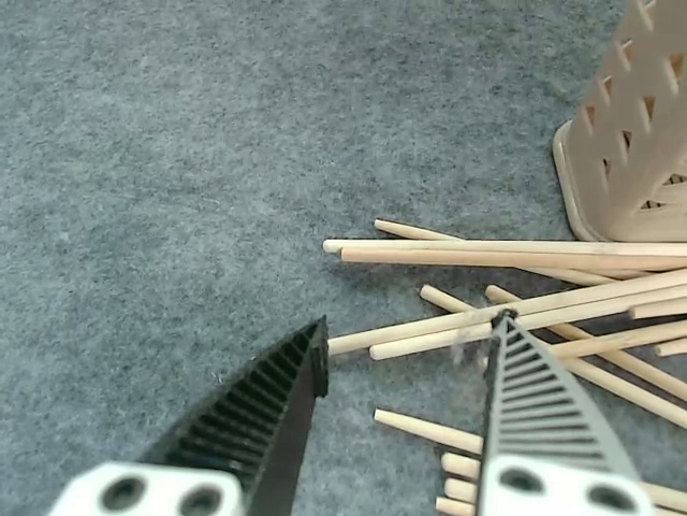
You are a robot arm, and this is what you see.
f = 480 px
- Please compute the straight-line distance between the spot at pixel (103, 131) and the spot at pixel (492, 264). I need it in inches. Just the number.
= 7.7
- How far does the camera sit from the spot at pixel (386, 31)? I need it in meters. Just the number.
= 0.262
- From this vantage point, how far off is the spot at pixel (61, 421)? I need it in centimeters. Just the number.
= 17.8
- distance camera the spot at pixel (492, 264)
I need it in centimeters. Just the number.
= 18.6
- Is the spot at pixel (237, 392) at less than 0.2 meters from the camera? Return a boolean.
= True
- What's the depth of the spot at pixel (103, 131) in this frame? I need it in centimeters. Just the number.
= 24.0
